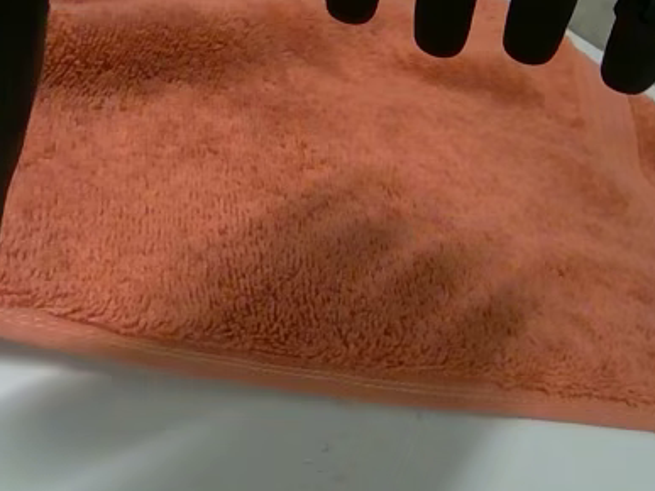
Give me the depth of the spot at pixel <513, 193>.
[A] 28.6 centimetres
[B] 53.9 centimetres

[A] 28.6 centimetres

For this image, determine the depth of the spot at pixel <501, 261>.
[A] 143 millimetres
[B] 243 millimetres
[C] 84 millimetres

[B] 243 millimetres

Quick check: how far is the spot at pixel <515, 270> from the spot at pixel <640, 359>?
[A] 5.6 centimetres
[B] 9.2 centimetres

[A] 5.6 centimetres

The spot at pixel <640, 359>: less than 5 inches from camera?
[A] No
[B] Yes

[A] No

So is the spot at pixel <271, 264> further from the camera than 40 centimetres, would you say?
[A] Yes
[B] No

[B] No

